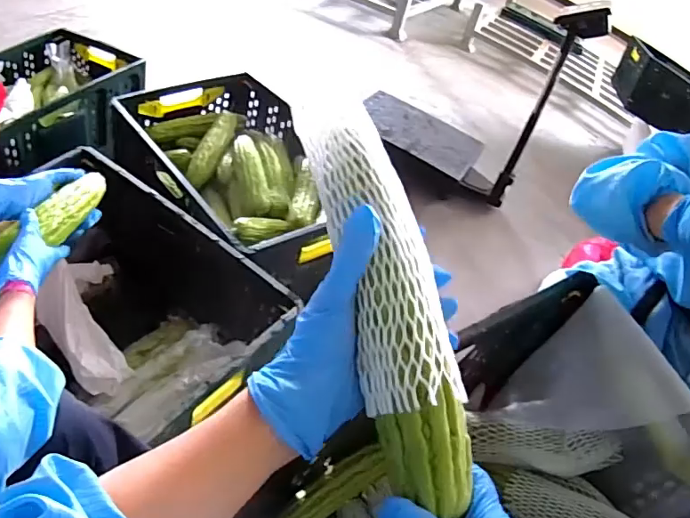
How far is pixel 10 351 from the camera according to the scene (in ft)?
1.414

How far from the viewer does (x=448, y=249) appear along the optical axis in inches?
63.51

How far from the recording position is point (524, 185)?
188.4 cm

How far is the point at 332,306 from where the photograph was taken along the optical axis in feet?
1.156

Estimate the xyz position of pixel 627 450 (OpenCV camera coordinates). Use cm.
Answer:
(39.8, 23.7, 64.8)

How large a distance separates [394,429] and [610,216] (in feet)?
1.563

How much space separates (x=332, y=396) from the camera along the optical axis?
34.7 cm

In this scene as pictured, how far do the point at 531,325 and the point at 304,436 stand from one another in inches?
16.89

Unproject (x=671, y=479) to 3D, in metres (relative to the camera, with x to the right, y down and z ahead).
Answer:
(0.447, 0.258, 0.590)

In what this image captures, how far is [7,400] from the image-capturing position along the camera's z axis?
1.276 ft

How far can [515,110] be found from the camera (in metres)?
2.398

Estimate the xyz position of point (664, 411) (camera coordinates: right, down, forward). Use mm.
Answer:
(401, 162, 572)

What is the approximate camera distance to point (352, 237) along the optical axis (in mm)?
360

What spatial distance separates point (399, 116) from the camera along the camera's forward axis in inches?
71.59
